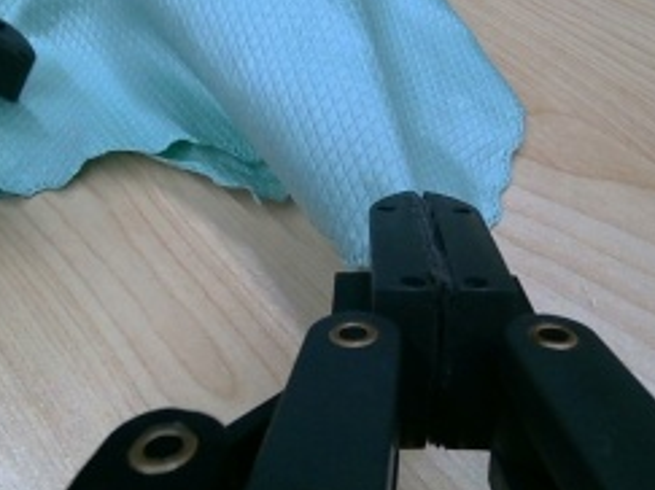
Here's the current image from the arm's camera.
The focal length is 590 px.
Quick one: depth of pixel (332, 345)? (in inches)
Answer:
Approximately 2.7 in
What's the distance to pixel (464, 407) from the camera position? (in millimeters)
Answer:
Approximately 78 mm
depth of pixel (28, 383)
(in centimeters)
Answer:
Approximately 14.4 cm
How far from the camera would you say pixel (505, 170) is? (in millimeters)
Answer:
Approximately 169 mm
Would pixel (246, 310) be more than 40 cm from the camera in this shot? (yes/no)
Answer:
No
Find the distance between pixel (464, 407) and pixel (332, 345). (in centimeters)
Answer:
Approximately 2.2 cm
